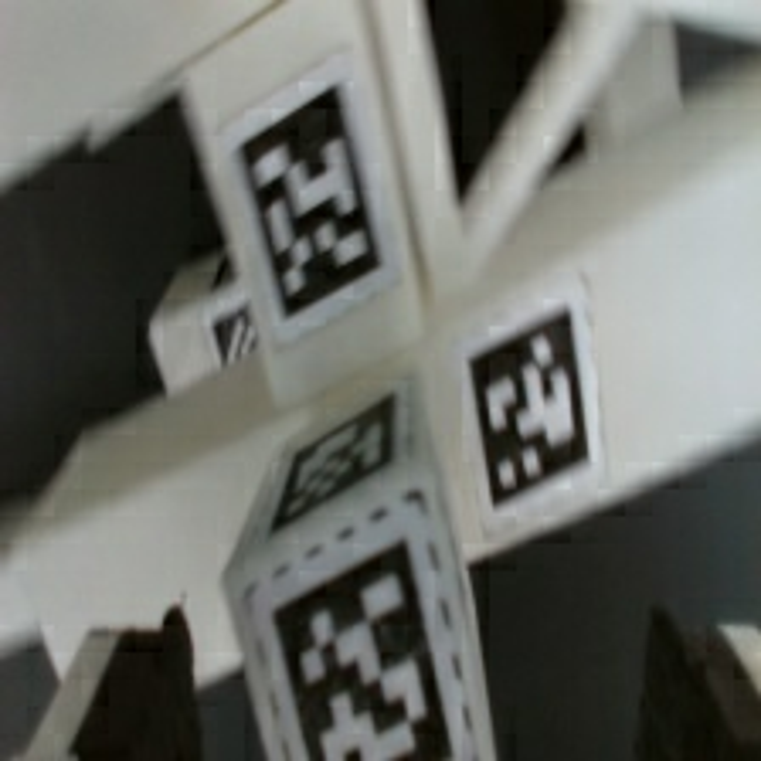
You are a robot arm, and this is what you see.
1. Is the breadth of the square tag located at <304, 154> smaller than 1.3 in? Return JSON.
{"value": true}
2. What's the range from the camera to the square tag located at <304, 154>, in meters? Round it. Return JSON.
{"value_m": 0.09}
